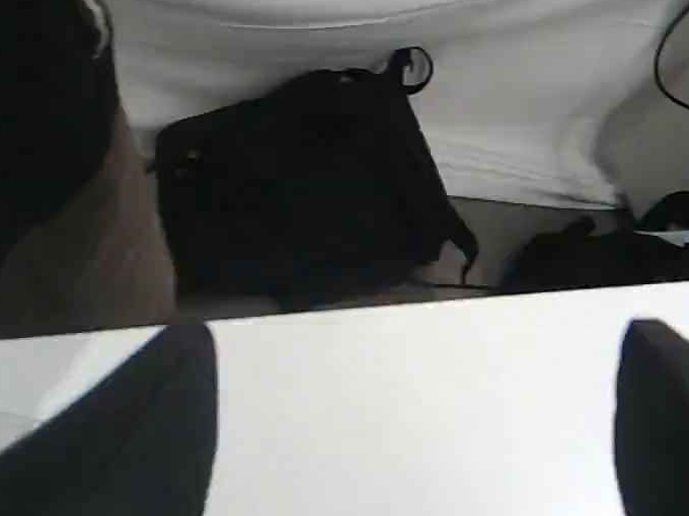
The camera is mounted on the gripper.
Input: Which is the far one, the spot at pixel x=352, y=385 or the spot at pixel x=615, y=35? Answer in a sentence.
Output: That would be the spot at pixel x=615, y=35.
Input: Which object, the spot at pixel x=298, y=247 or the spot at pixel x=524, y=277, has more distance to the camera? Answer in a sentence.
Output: It would be the spot at pixel x=524, y=277.
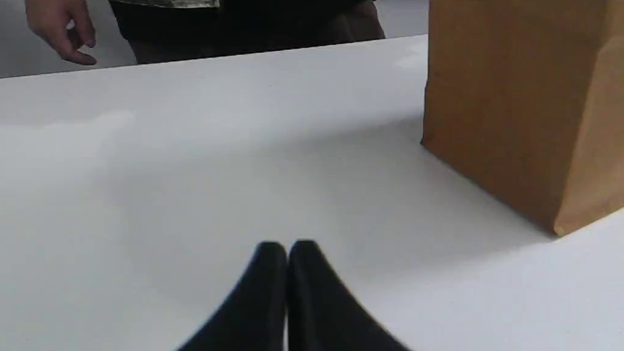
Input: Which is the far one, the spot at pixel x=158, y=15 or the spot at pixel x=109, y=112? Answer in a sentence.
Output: That would be the spot at pixel x=158, y=15.
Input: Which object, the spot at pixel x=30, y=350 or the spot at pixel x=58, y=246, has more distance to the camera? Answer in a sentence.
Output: It would be the spot at pixel x=58, y=246.
